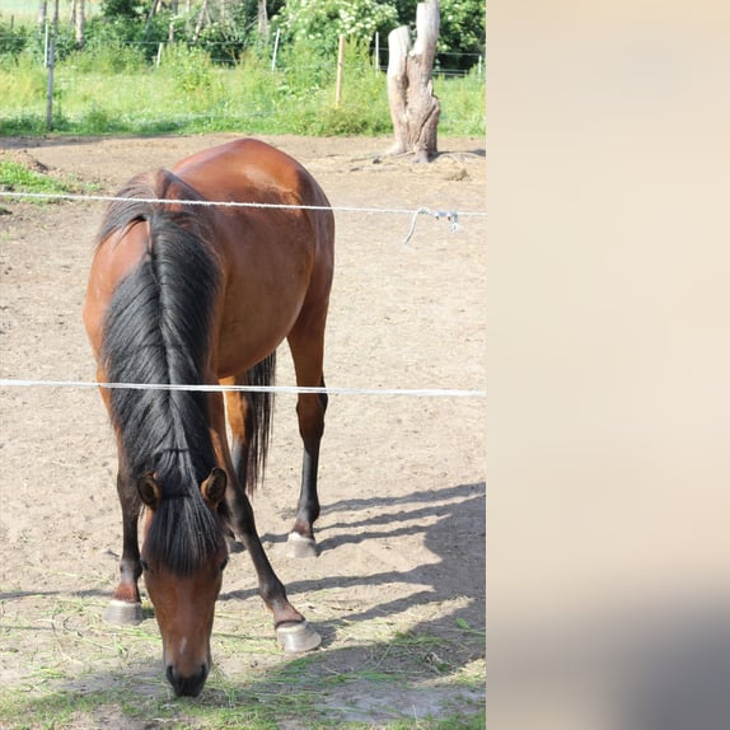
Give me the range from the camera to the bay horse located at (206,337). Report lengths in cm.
~486 centimetres
